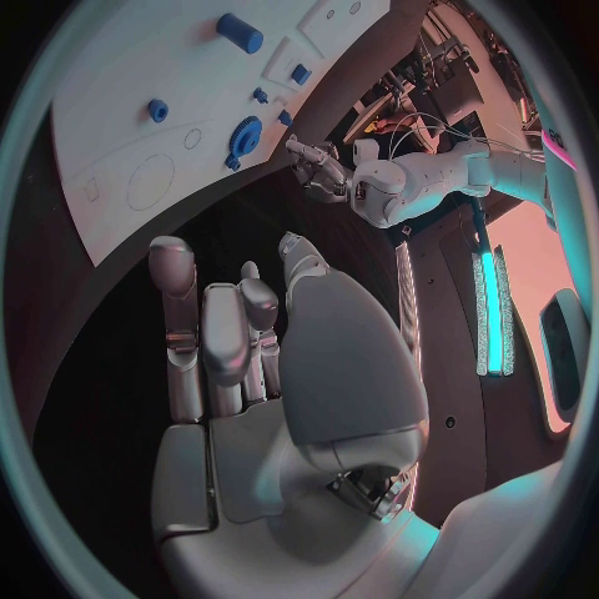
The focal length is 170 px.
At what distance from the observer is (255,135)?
20.9 cm

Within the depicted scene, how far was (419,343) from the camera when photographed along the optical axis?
1316 mm

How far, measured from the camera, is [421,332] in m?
1.370

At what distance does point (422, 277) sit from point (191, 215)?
226.7 cm

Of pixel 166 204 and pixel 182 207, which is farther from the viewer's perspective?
pixel 182 207

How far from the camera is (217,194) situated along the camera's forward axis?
0.998 ft

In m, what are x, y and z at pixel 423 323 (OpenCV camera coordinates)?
(1.291, 0.197, 1.393)

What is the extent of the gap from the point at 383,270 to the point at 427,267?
1.960 ft

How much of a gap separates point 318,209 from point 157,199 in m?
1.316

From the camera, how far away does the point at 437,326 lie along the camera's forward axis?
1.249 metres

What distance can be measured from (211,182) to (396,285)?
2360 millimetres

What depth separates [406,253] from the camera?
6.958ft

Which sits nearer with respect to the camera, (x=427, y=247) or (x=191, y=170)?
(x=191, y=170)

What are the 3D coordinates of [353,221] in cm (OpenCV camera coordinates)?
(63.0, -67.3, 167.2)

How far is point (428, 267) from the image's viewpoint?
66.81 inches

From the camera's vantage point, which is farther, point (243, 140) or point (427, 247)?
point (427, 247)

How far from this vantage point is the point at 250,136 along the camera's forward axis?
203 millimetres
